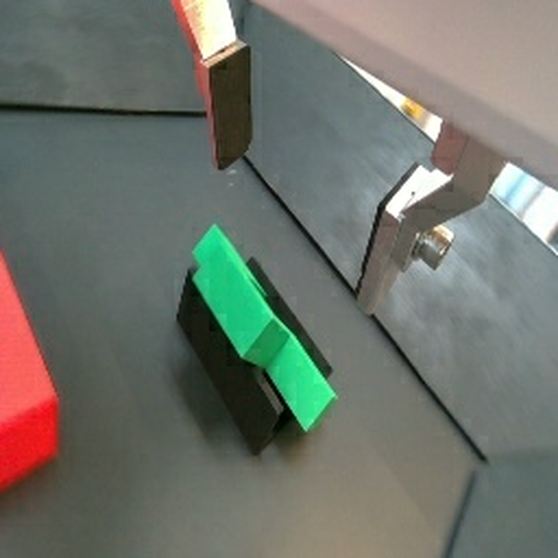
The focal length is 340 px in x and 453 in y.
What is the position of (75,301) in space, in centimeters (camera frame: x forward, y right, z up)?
(28.4, -16.6, -1.3)

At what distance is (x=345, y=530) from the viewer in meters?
0.270

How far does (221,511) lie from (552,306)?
409mm

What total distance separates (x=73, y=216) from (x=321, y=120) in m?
0.358

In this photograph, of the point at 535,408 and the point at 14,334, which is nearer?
the point at 14,334

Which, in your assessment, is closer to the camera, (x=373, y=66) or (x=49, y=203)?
(x=373, y=66)

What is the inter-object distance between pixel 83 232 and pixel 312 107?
360mm

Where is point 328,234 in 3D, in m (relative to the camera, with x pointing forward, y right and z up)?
(0.483, 0.078, 0.050)

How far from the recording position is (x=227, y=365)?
0.906ft

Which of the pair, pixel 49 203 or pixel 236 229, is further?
pixel 236 229

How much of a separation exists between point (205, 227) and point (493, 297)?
1.171ft

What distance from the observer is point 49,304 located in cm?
27.4

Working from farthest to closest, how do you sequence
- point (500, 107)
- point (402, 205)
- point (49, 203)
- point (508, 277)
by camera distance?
point (508, 277) → point (49, 203) → point (402, 205) → point (500, 107)

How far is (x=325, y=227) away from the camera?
1.594ft

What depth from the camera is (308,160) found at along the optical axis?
515 millimetres

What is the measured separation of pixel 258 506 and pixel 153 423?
0.298 ft

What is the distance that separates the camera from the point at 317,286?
0.439 meters

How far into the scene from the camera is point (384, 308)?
441 millimetres

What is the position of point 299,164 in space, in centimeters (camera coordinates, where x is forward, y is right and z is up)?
(51.7, 4.1, 13.3)

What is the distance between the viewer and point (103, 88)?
450 millimetres

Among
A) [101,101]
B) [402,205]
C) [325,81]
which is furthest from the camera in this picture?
[325,81]

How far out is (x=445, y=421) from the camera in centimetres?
39.4

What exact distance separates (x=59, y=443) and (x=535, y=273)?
0.502 meters
